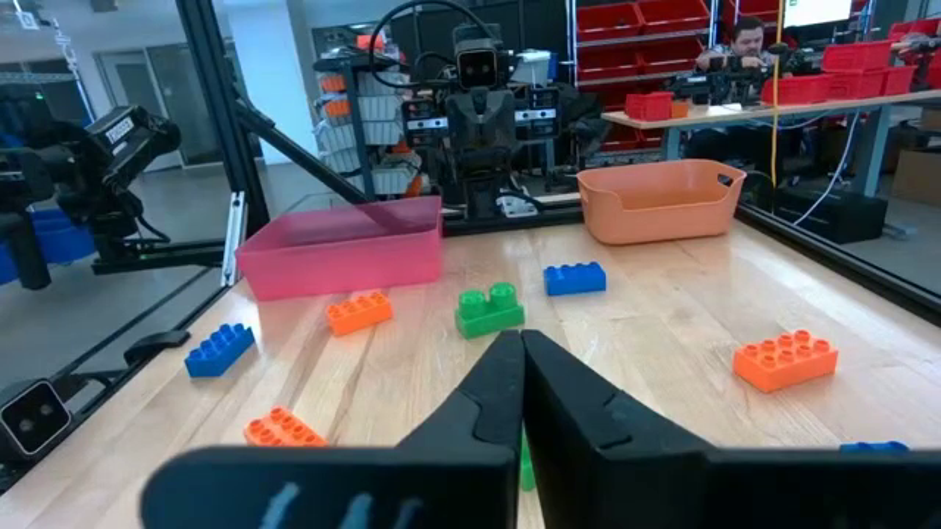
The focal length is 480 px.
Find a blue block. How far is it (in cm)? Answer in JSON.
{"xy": [210, 359], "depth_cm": 42.7}
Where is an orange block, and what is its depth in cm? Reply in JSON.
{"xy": [780, 362], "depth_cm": 33.5}
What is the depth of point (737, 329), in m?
0.413
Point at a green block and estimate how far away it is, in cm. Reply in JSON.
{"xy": [485, 316], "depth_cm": 44.8}
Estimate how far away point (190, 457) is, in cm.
3.5
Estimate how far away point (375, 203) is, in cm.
71.8
